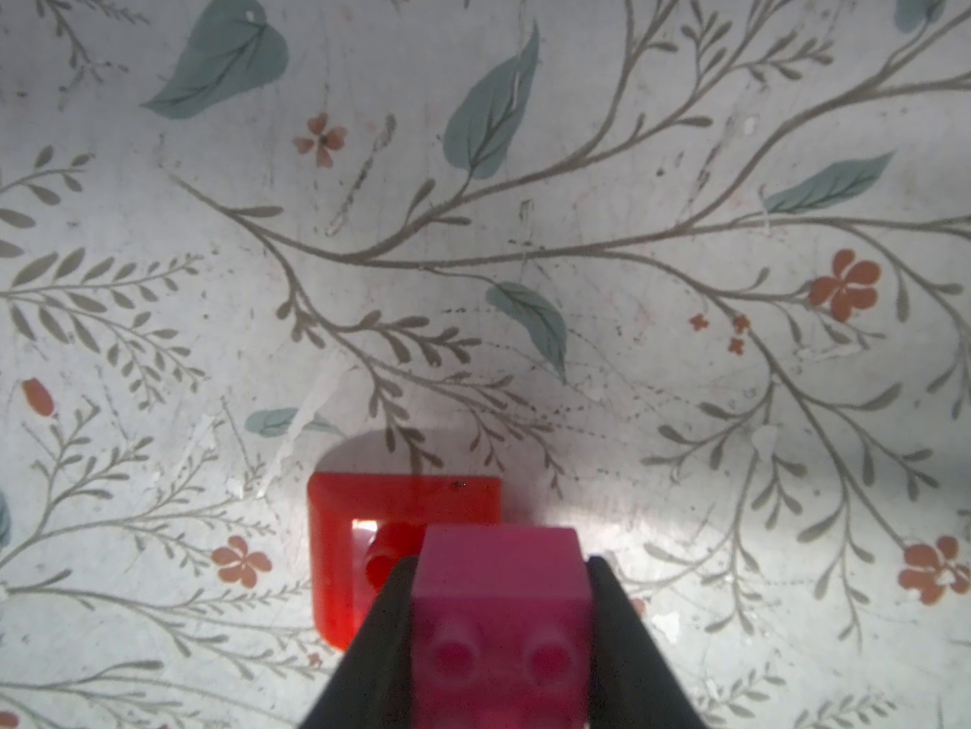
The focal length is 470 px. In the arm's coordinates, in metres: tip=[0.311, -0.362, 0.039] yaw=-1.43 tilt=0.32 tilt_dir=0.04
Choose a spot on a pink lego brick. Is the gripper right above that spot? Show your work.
Pink lego brick: at (502, 621)
Where the gripper would land: (496, 577)
Error right in the picture ≈ 0.001 m
Error up in the picture ≈ 0.006 m (as if seen from straight overhead; perspective puts the point's pixel below the landing spot)
Picture right, in the arm's axes = (cos(yaw), sin(yaw)) = (cos(-1.43), sin(-1.43)) = (0.140, -0.990)
Picture up, in the arm's axes = (-sin(yaw), cos(yaw)) = (0.990, 0.140)
Move = error right × picture right + error up × picture up = 0.001 × (0.140, -0.990) + 0.006 × (0.990, 0.140) = (0.006, 0.000) m
Target = tip + move = (0.311, -0.362) + (0.006, 0.000) = (0.317, -0.362) m
Length of the move = √(0.006² + 0.000²) = 0.006 m
Lined up (within 0.02 m)? 0.006 < 0.02, so yes
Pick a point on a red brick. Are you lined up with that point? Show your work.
Red brick: at (348, 549)
Where the gripper would land: (496, 577)
Error right in the picture ≈ -0.034 m
Error up in the picture ≈ -0.003 m
Picture right, in the arm's axes = (cos(yaw), sin(yaw)) = (cos(-1.43), sin(-1.43)) = (0.140, -0.990)
Picture up, in the arm's axes = (-sin(yaw), cos(yaw)) = (0.990, 0.140)
Move = error right × picture right + error up × picture up = -0.034 × (0.140, -0.990) + (-0.003) × (0.990, 0.140) = (-0.008, 0.033) m
Target = tip + move = (0.311, -0.362) + (-0.008, 0.033) = (0.303, -0.329) m
Length of the move = √((-0.008)² + 0.033²) = 0.034 m
Lined up (within 0.02 m)? 0.034 ≥ 0.02, so no
